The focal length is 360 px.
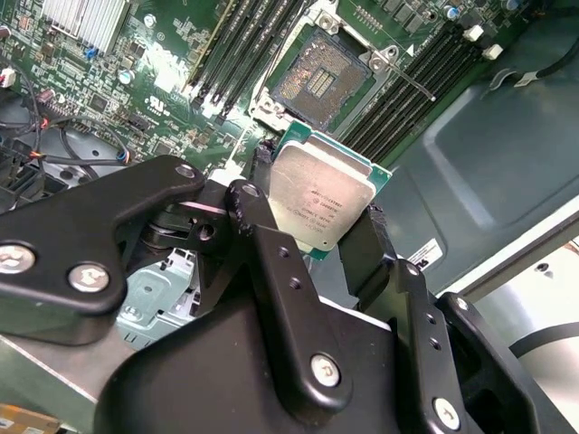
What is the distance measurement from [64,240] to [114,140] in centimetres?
26.2

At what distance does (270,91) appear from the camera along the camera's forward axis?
0.268 meters

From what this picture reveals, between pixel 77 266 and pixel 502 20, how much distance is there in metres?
0.291

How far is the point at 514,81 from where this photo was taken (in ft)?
0.761

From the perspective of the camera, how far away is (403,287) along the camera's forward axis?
0.108 metres

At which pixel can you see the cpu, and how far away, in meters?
(321,193), 0.147 meters

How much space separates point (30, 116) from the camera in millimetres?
280

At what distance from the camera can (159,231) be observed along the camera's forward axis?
101mm

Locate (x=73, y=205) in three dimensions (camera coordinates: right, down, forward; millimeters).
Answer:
(-45, -2, 74)

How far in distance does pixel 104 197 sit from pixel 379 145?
0.812 ft

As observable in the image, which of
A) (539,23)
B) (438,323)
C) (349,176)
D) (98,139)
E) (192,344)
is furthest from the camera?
(98,139)

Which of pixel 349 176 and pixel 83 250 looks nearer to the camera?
pixel 83 250

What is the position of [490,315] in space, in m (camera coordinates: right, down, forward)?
(0.204, 0.101, 0.358)

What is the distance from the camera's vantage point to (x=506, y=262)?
0.547 feet

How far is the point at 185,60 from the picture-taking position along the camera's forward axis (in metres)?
0.259

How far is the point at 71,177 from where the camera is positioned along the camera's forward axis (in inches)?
11.62

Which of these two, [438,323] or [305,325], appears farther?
[438,323]

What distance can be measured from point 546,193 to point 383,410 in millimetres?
155
